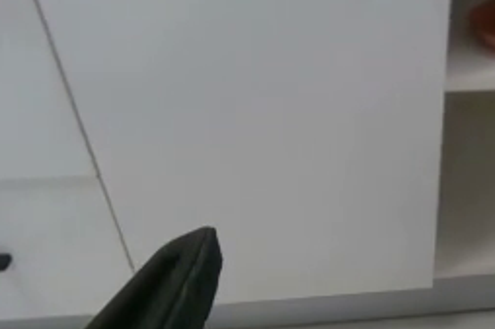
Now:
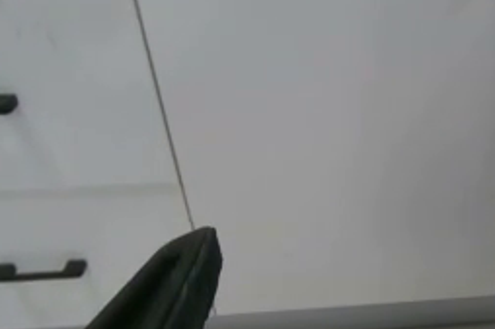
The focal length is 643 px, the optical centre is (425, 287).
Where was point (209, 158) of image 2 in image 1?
[124, 151]
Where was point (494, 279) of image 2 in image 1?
[428, 272]
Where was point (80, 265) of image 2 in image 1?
[5, 259]
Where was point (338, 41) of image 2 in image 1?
[243, 32]
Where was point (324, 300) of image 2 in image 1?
[255, 294]
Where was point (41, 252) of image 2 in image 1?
out of view
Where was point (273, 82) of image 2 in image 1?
[182, 74]
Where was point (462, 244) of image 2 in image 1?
[392, 237]
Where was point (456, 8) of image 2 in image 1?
out of view
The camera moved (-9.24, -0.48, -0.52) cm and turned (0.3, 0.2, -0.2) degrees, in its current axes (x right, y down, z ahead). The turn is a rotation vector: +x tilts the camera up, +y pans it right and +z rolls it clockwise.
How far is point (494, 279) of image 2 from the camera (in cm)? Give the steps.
Match in image 1: (428, 272)
Lens distortion: small
Corrected for the turn = (428, 272) rotated by (-0.3, -0.2, 0.2) degrees = (426, 275)
Disparity in x = 426 - 494 = -68 px
Pixels from centre = 426 - 425 = 1 px
Depth = (focal length * move right - pixels from centre * move ahead) / disparity = (643 * (-9.24) - 1 * (-0.52)) / (-68) = (-5941.32 - (-0.52)) / (-68) = -5940.8 / (-68) = 87.4 cm
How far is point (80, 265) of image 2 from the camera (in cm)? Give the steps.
Match in image 1: (5, 259)
Lens distortion: too large to triangulate
Depth ≈ 74.8 cm
